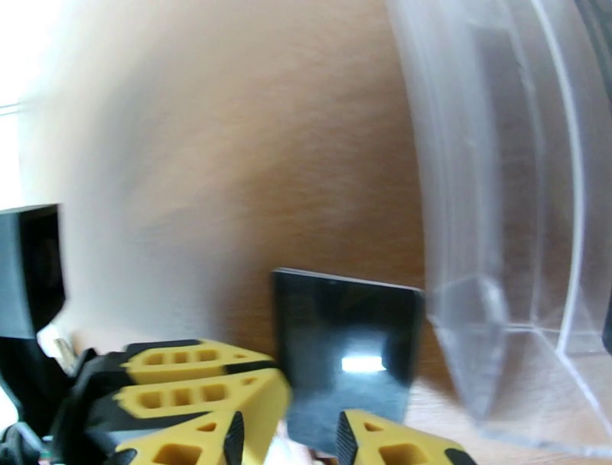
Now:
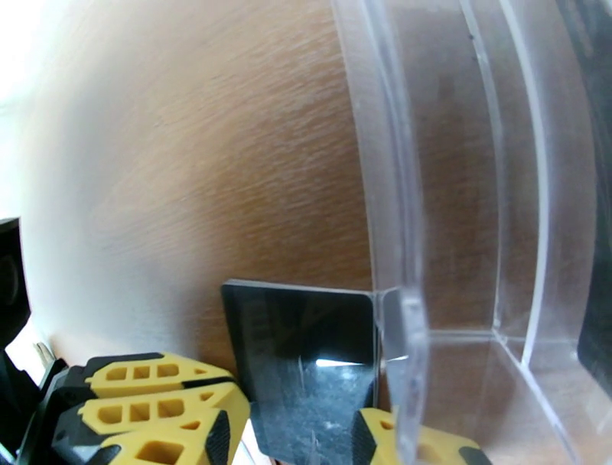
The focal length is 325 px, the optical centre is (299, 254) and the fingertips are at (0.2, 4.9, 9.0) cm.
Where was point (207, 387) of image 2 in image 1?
[249, 373]
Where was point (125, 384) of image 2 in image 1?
[167, 368]
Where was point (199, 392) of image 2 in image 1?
[240, 378]
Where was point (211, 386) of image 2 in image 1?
[253, 372]
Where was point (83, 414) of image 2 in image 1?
[119, 399]
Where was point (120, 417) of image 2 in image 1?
[162, 402]
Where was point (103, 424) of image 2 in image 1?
[145, 408]
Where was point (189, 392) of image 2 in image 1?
[230, 378]
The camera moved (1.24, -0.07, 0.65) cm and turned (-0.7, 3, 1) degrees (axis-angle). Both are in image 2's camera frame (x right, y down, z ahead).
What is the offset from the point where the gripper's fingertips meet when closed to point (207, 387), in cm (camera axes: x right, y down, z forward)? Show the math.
Match in image 1: (249, 373)
Lens distortion: too large to triangulate
Depth ≈ 10.6 cm
Right of the camera ≈ -3.3 cm
Down from the camera ≈ 4.8 cm
From the fingertips = (right, down, depth) − fingertips = (-3.3, 4.8, 10.6) − (0.2, 4.9, 9.0) = (-3.5, -0.1, 1.6) cm
Would the fingertips close on that exact spot? maybe
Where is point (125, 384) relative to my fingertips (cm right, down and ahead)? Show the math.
Match in image 1: (167, 368)
Lens distortion: too large to triangulate
Depth ≈ 10.0 cm
Right of the camera ≈ -6.5 cm
Down from the camera ≈ 4.8 cm
From the fingertips = (right, down, depth) − fingertips = (-6.5, 4.8, 10.0) − (0.2, 4.9, 9.0) = (-6.7, -0.1, 1.0) cm
Would the fingertips close on that exact spot? no
